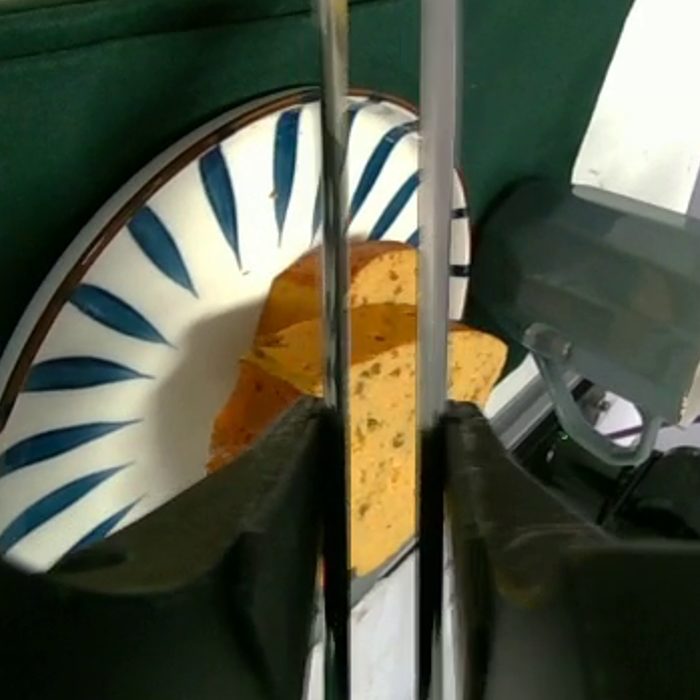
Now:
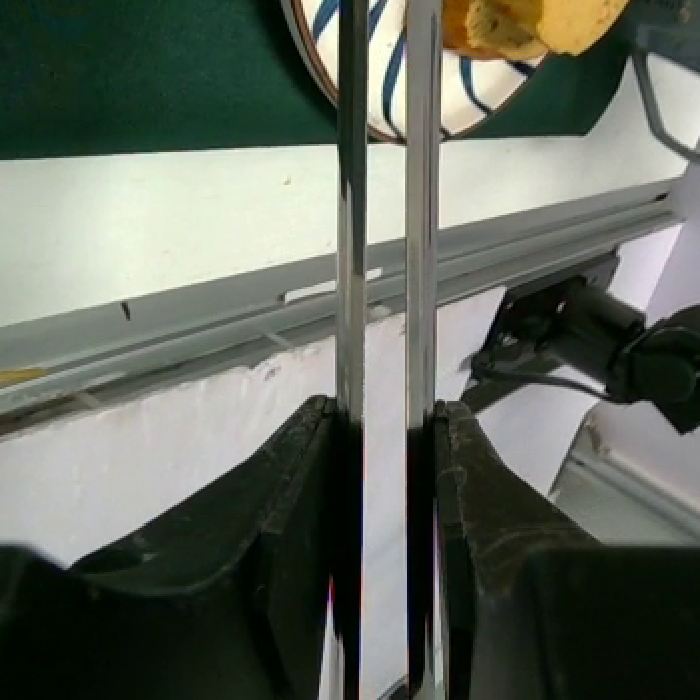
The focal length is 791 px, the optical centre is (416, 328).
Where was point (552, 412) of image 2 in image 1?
hidden
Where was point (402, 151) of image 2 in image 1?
hidden
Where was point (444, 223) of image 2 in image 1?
hidden
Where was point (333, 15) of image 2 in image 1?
hidden
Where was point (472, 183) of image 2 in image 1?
hidden
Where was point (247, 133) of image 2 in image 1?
hidden
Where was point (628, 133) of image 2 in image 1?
hidden
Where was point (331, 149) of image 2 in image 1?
hidden
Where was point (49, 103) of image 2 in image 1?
out of view
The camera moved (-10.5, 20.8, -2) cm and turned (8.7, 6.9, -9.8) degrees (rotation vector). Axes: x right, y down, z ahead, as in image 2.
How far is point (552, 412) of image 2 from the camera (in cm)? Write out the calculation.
In image 1: hidden, so can't triangulate
Depth ≈ 77.7 cm
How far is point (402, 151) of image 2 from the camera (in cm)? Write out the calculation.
In image 1: hidden, so can't triangulate
Depth ≈ 33.3 cm
